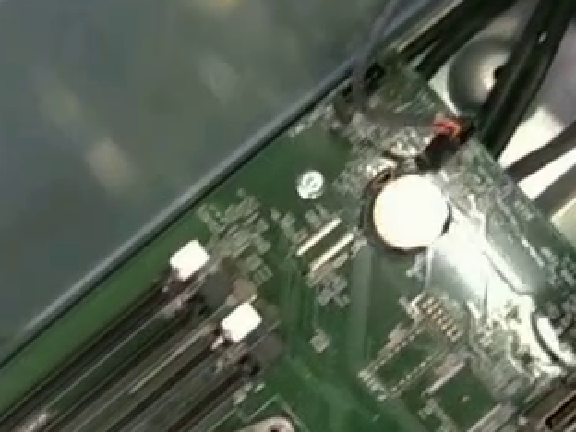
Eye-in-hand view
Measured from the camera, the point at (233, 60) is 139 mm away.
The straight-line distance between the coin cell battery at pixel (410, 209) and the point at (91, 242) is 86 mm.
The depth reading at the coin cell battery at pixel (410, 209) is 203 mm.
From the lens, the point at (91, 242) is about 171 mm away.
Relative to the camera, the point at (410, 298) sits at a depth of 204 mm.
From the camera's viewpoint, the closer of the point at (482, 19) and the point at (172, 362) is the point at (172, 362).
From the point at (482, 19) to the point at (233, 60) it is 124 mm.
